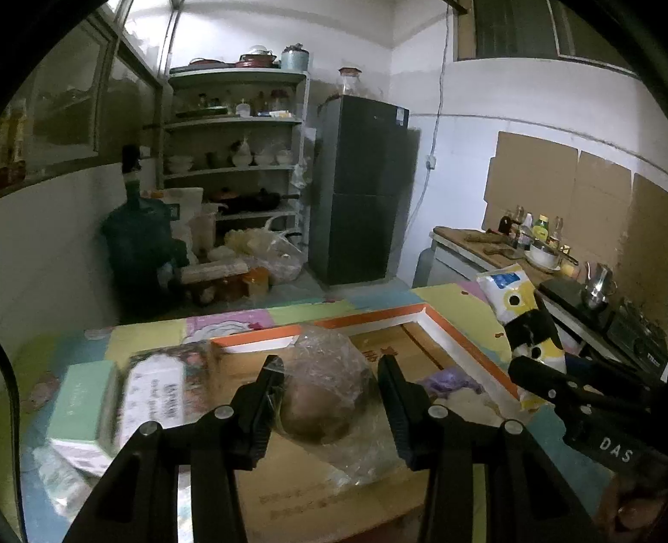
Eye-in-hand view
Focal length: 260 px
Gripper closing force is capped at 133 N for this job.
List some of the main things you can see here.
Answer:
Fridge, shelves, bowls, bottles, boxes, plastic bag, gripper
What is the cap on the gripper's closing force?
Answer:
133 N
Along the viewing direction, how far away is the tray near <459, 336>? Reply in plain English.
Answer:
From the lens, the tray near <459, 336> is about 12.2 in away.
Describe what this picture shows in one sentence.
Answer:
A black gripper holds something round and brown in a clear plastic bag above a cluttered table in a kitchen with shelves and a counter.
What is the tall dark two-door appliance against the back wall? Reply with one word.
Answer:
Refrigerator
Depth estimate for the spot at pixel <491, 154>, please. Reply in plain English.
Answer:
Relative to the camera, the spot at pixel <491, 154> sits at a depth of 52.0 in.
